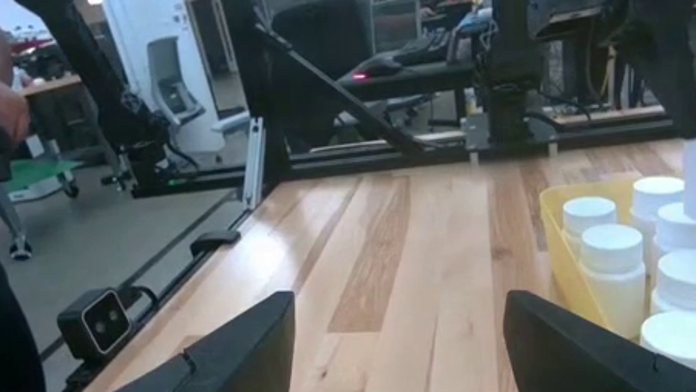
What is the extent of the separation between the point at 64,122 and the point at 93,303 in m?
3.796

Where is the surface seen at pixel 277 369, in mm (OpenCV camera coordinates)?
(-12, 31, 87)

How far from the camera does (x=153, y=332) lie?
17.82 inches

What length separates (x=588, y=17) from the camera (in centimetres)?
28.4

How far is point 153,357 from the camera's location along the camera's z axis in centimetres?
41.4

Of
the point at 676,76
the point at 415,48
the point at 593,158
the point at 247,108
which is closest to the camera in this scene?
the point at 676,76

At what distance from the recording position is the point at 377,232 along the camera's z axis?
1.859 ft

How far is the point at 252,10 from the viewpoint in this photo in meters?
0.725

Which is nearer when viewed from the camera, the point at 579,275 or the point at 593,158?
the point at 579,275

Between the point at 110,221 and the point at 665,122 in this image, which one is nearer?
the point at 665,122

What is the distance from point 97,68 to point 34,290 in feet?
6.872

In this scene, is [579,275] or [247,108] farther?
[247,108]

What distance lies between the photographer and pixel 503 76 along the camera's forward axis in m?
0.678

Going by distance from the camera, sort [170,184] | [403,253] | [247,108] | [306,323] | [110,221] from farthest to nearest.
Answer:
[110,221] > [170,184] > [247,108] > [403,253] > [306,323]

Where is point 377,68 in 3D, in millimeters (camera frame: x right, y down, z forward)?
(75, -323, 1299)

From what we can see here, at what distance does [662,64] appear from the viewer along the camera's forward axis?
0.266 m

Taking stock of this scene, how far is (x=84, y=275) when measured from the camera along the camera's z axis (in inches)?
95.34

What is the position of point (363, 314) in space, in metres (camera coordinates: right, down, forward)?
(0.013, 0.099, 0.417)

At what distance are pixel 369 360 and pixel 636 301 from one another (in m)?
0.181

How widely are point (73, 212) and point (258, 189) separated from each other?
3.299 metres

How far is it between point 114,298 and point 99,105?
45.2cm

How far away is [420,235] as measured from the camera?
0.537 m

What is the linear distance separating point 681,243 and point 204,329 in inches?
14.76
